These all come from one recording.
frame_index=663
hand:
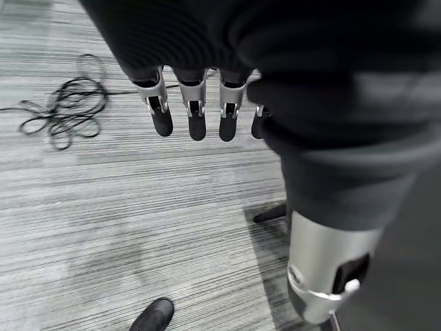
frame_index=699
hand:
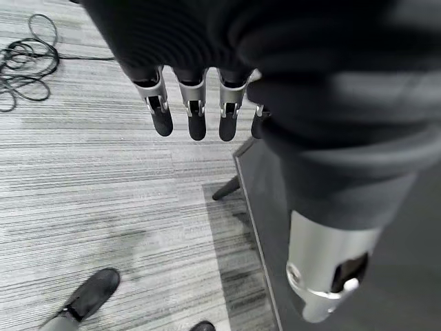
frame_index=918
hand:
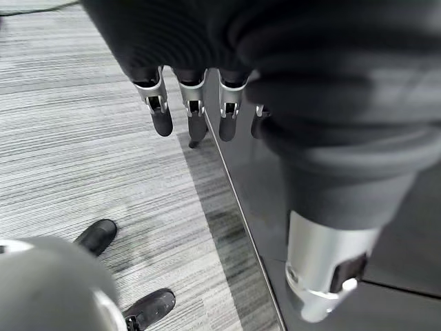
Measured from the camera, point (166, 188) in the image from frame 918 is 640 mm away.
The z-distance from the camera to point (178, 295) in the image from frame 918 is 595 mm.
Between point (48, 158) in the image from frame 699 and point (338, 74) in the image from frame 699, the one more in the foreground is point (338, 74) in the image from frame 699.
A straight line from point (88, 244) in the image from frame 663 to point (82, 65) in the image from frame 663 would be 559 mm long.
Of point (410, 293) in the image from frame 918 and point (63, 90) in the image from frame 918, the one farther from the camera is point (63, 90) in the image from frame 918.
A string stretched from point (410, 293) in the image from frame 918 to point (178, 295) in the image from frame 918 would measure 534 mm.
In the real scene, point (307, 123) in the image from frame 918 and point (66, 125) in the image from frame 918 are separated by 702 mm, point to point.
